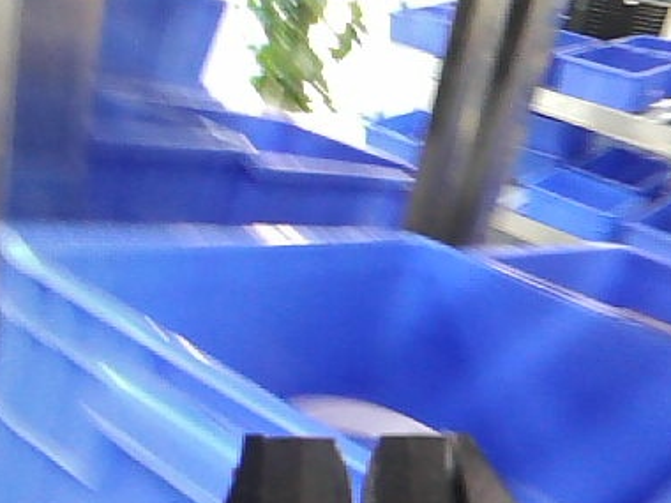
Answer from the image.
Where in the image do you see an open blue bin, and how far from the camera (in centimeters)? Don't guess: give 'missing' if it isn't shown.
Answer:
(147,397), 34.2 centimeters
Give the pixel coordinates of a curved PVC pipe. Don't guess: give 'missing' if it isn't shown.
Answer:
missing
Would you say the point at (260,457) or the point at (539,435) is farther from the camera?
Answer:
point at (539,435)
